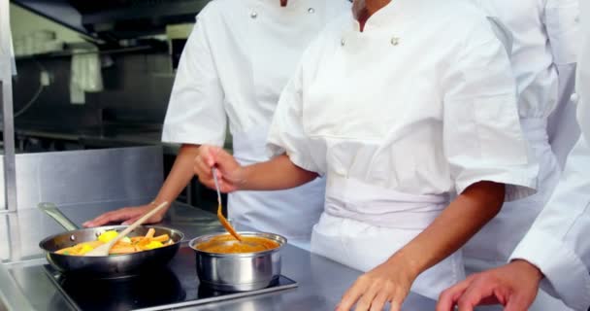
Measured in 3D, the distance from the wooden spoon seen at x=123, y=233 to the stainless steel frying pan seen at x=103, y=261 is 0.11 m.
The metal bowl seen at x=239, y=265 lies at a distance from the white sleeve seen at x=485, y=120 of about 0.53 m.
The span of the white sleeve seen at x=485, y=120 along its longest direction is 0.31 m.
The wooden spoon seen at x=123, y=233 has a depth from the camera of 1.93 m.
